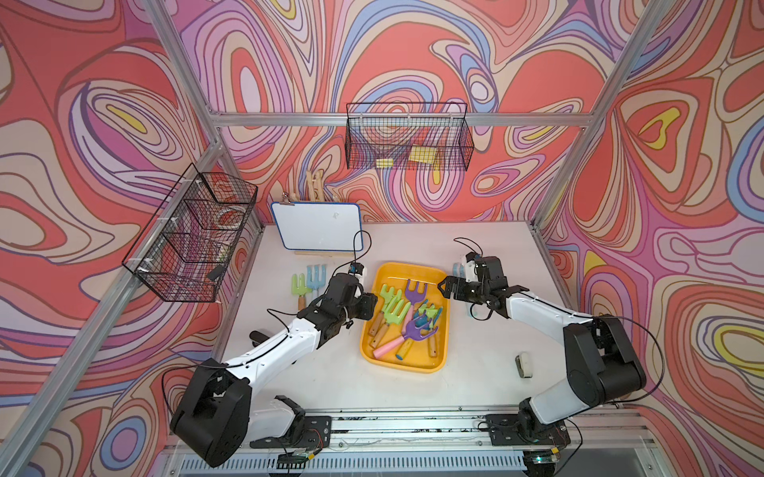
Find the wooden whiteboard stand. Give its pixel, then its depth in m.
(297, 252), 1.096 m
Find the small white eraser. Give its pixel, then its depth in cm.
(524, 363), 82.7 cm
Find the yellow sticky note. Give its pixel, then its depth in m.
(423, 154), 0.912 m
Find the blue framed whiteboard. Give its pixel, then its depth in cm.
(334, 221), 98.5 cm
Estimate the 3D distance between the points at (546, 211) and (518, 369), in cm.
67.4
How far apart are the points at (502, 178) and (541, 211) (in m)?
0.244
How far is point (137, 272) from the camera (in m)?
0.613
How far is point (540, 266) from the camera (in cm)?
110.2
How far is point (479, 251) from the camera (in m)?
0.852
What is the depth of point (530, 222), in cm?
125.6
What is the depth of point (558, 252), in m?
1.126
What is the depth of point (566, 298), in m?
1.050
